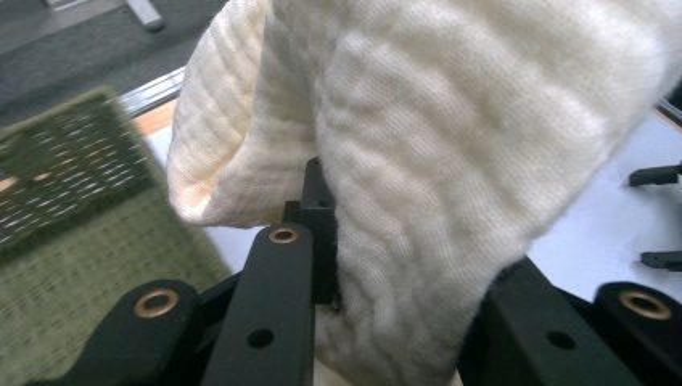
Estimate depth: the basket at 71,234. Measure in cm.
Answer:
31.0 cm.
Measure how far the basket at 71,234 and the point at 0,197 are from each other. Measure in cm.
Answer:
6.1 cm.
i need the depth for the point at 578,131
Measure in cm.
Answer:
5.0 cm.
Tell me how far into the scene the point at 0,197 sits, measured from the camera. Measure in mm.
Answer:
261 mm.
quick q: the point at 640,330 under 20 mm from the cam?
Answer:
No.
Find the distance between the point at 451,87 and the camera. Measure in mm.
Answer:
60 mm.
